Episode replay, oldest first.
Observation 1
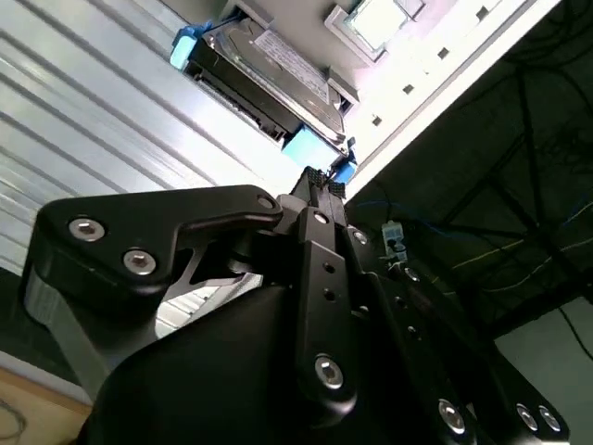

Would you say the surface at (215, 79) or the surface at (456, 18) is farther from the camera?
surface at (456, 18)

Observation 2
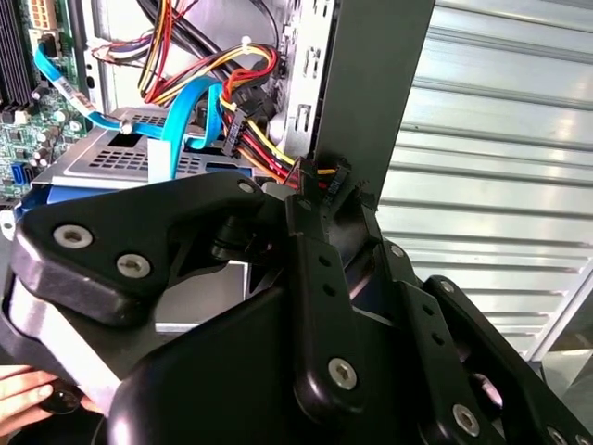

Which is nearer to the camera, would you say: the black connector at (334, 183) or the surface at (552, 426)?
surface at (552, 426)

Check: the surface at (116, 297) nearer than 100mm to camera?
yep

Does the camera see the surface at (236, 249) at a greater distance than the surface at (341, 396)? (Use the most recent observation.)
yep

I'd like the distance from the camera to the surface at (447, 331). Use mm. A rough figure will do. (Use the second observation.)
93

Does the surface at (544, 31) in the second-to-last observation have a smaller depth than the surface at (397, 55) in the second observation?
nope

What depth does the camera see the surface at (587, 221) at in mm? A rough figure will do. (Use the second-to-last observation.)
1325

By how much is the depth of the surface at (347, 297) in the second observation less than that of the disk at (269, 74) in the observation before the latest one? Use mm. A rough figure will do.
116

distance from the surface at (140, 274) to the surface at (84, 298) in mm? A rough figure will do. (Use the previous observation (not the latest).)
12

